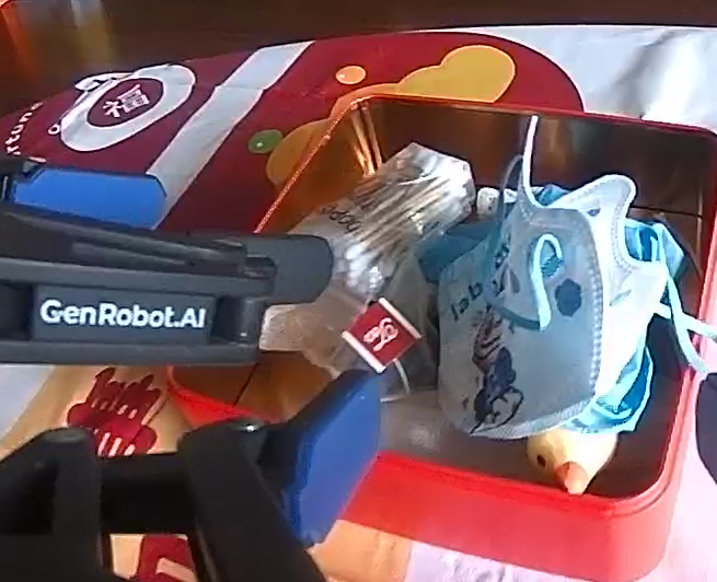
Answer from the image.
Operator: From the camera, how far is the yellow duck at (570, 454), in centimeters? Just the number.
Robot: 23
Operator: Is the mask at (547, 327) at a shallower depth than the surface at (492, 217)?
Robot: yep
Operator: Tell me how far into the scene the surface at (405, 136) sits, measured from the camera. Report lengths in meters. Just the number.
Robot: 0.39
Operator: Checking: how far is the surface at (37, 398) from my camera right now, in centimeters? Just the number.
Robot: 39
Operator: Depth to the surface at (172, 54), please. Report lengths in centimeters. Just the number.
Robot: 163
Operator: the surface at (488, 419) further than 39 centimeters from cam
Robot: nope
